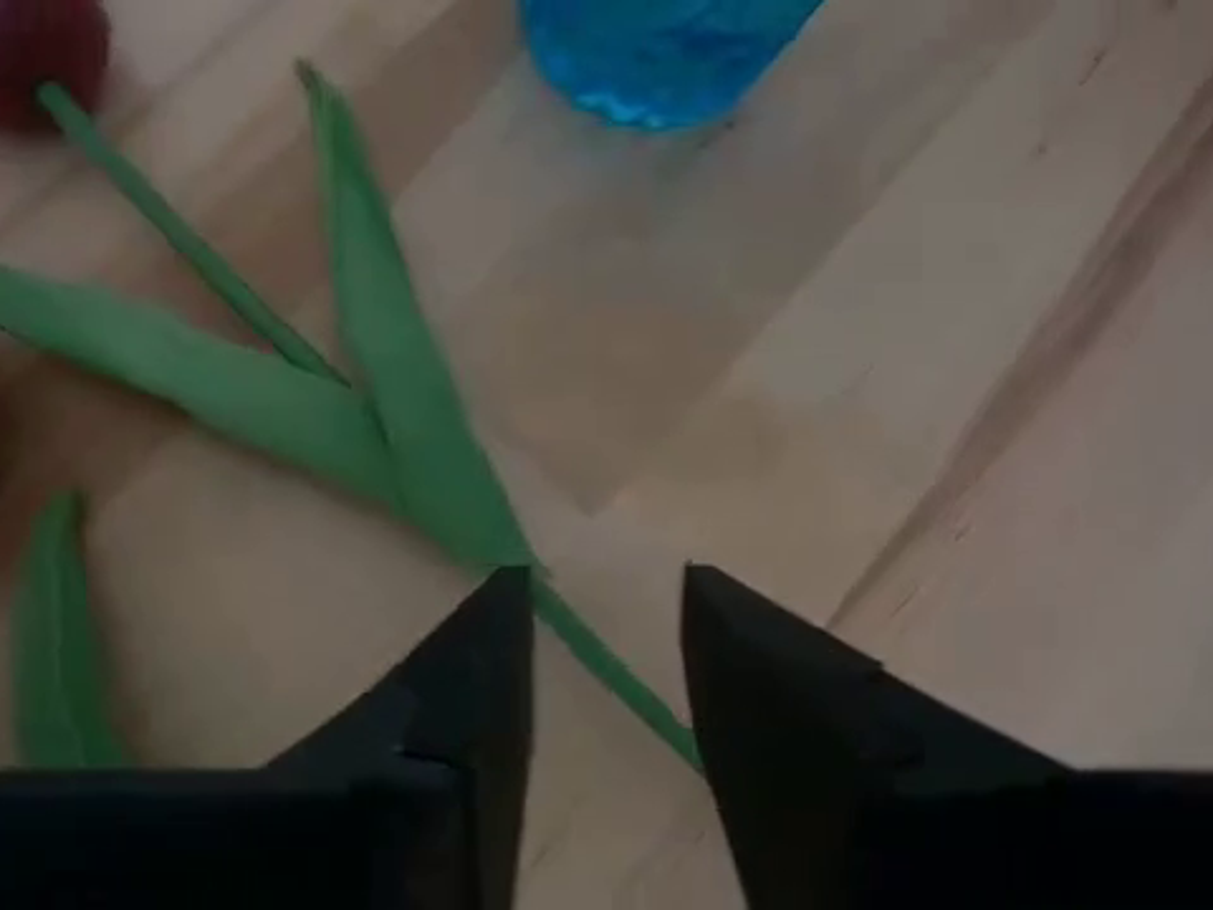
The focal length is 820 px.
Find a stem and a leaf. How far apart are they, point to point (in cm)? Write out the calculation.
Stem: at (66, 112), depth ≈ 14.4 cm
Leaf: at (61, 703), depth ≈ 12.6 cm
Difference across the image ≈ 10.0 cm
Depth difference = 14.4 − 12.6 = 1.8 cm
Total distance = √(difference across the image² + depth difference²) = √(10.0² + 1.8²) = 10.2 cm
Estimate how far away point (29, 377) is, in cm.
13.9
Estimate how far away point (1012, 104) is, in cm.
17.9
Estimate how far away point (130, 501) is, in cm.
13.7
